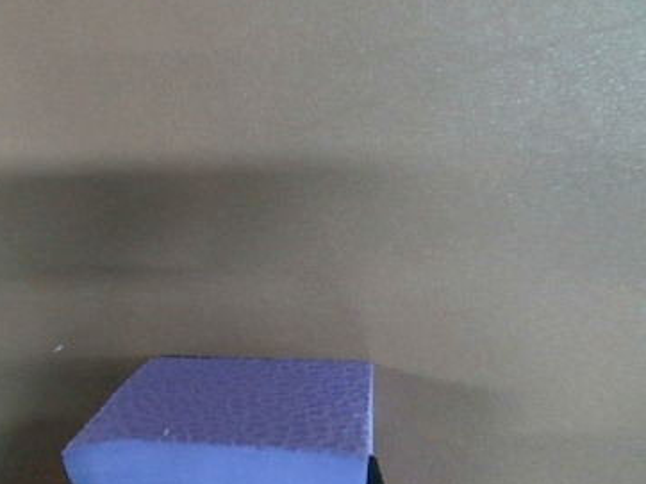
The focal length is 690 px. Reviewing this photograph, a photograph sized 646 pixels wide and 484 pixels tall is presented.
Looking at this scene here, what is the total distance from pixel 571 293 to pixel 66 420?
142 mm

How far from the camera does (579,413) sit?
0.178 metres

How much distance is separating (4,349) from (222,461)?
0.326ft

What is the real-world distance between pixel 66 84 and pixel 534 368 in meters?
0.143

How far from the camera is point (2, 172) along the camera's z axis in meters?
0.187

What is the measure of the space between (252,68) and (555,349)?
4.09 inches

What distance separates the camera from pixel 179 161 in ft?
0.590

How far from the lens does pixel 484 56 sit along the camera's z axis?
16.8cm

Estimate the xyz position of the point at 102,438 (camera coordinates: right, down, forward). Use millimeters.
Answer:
(-43, 38, 131)

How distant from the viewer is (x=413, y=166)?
0.568 feet

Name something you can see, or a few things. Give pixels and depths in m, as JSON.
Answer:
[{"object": "purple cube", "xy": [223, 477], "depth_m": 0.130}]

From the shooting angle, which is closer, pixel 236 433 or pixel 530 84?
pixel 236 433

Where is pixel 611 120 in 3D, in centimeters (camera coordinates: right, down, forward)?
(6.8, -2.9, 16.7)

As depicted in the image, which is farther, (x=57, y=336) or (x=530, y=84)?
(x=57, y=336)

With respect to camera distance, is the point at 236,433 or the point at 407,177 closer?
the point at 236,433

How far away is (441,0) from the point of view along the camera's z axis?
167 mm

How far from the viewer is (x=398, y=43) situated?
0.170 metres

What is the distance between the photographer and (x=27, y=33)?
0.592 feet
